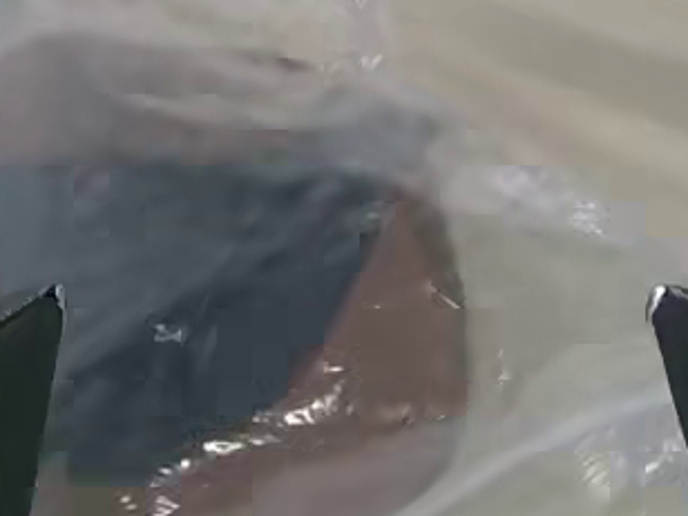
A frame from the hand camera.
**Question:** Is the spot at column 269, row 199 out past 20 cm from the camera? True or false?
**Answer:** true

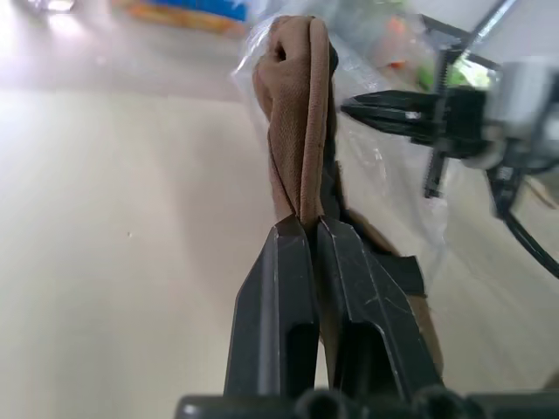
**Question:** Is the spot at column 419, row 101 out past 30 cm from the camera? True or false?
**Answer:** false

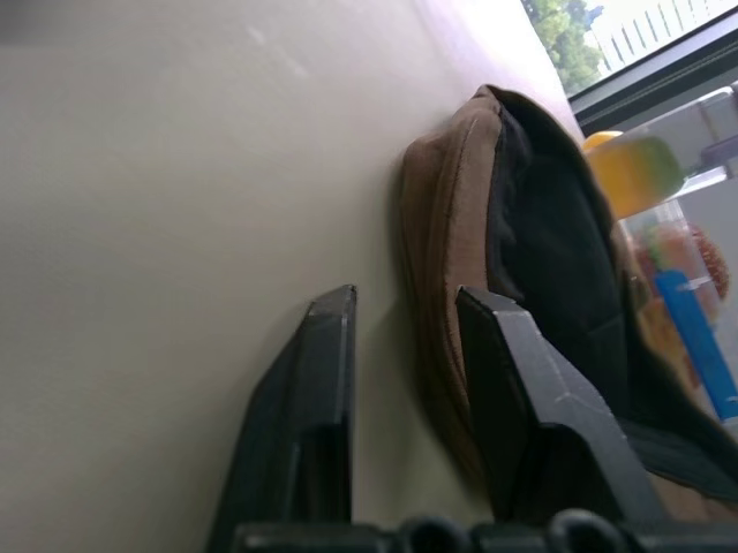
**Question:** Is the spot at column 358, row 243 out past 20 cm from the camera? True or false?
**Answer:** false

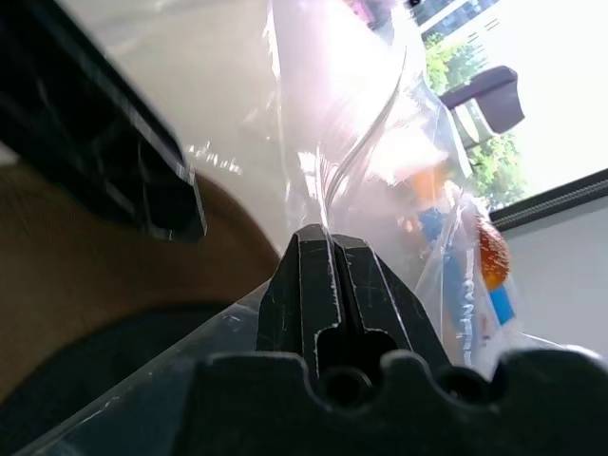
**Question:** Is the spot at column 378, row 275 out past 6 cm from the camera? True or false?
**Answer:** true

